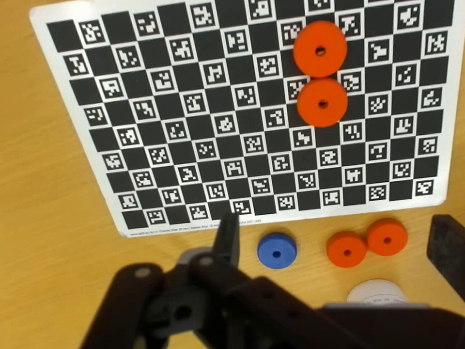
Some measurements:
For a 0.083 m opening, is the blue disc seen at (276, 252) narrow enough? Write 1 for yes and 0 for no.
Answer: 1
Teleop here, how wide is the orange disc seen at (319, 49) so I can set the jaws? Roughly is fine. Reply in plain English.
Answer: Somewhere near 0.04 m.
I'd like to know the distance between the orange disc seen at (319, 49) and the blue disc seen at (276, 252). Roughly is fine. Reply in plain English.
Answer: About 0.19 m apart.
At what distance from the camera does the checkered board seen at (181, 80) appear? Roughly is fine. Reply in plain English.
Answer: The checkered board seen at (181, 80) sits about 0.27 m away.
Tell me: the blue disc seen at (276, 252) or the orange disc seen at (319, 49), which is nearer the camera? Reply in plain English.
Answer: The orange disc, I think.
